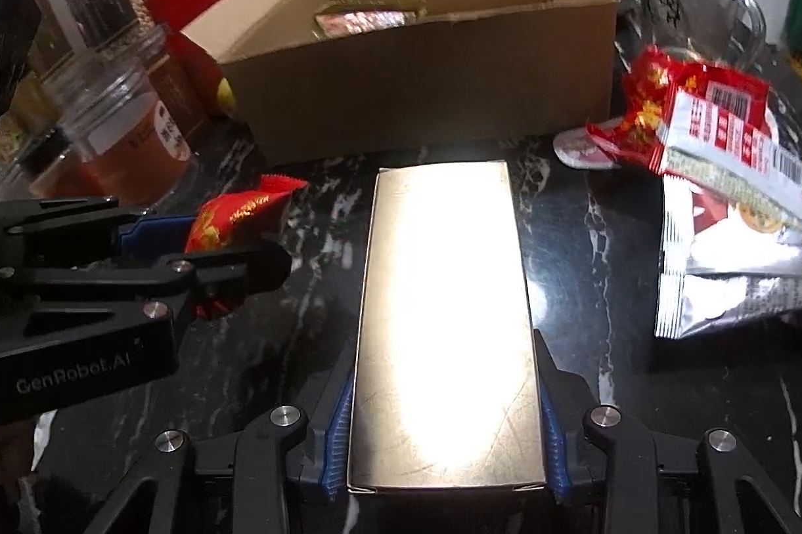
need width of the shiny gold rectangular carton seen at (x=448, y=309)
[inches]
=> 1.8
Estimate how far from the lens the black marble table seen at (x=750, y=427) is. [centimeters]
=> 11.3
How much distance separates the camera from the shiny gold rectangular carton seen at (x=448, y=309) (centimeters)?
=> 10.8
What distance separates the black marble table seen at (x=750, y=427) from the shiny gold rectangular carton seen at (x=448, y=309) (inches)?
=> 5.3
